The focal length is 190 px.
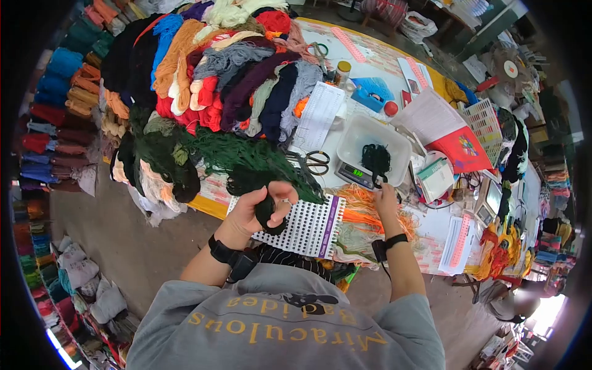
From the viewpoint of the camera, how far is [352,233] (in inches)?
27.78

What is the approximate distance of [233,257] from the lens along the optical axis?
33.5 cm

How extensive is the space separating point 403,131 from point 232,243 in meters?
0.840

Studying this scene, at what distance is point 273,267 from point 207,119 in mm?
560

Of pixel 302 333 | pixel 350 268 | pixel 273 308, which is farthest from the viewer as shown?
pixel 350 268

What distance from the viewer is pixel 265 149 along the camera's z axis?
0.725m

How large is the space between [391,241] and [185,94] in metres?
0.800

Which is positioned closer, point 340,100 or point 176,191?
point 340,100

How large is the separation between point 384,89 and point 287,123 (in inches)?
22.43

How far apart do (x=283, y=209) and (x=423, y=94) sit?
2.159 feet

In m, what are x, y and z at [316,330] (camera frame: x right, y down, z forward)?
(0.024, 0.196, 0.204)

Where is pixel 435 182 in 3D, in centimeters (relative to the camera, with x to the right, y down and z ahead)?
(59.9, -2.3, 67.8)

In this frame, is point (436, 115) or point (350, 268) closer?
point (436, 115)

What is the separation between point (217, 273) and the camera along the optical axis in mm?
326

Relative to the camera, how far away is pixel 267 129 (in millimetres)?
640

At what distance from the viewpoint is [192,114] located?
59.8 centimetres

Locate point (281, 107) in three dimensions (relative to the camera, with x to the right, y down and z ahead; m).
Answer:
(-0.056, -0.262, 0.586)

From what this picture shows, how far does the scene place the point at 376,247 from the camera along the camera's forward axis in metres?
0.506

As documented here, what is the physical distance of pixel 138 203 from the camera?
1.066 metres

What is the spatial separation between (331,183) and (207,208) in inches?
21.00

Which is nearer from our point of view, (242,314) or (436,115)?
(242,314)

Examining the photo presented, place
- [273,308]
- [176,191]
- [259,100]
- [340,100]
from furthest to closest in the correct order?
[176,191] → [340,100] → [259,100] → [273,308]

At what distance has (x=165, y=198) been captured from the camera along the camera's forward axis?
0.700m
